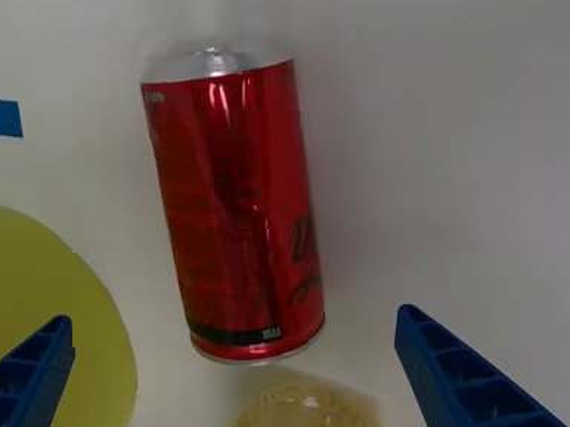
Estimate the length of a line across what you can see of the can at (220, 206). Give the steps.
Physical span: about 4.9 cm
Endpoints: (166, 216), (309, 192)
Span in the image = sqrt((309 - 166)^2 + (216 - 192)^2) = 145 px
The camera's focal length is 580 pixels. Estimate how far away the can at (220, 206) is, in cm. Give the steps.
Depth = focal length * physical span / span in the image = 580 * 4.9 / 145 = 19.6 cm
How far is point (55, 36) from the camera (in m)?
0.260
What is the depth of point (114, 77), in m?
0.252
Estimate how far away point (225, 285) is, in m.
0.193
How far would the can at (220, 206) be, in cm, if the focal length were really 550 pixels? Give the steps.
Depth = focal length * physical span / span in the image = 550 * 4.9 / 145 = 18.6 cm
